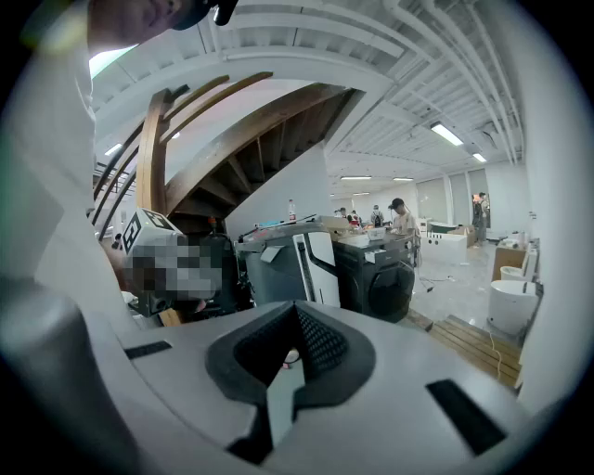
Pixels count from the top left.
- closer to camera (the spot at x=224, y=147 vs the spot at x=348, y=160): the spot at x=224, y=147
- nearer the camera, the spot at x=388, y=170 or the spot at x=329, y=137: the spot at x=329, y=137
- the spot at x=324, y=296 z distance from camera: 1.00 meters
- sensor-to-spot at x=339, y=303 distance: 1.15 meters
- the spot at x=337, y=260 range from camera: 1.34 meters
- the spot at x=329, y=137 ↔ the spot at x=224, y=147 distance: 1.91 meters
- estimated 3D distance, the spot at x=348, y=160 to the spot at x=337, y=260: 3.38 meters
